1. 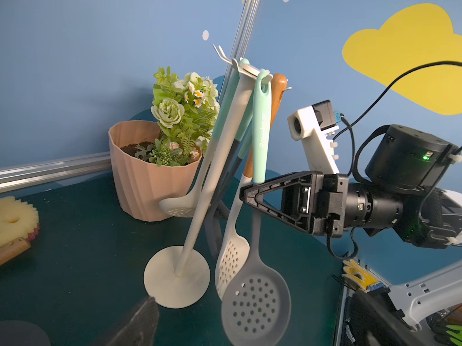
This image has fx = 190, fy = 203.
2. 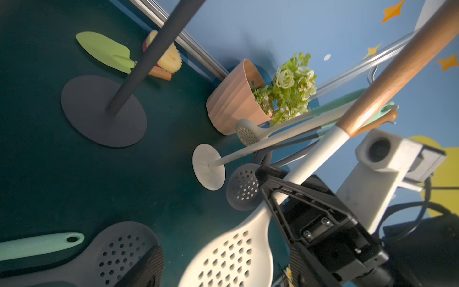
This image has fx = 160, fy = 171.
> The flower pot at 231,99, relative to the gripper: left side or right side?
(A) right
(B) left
A
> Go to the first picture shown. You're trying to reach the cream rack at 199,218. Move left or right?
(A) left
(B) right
A
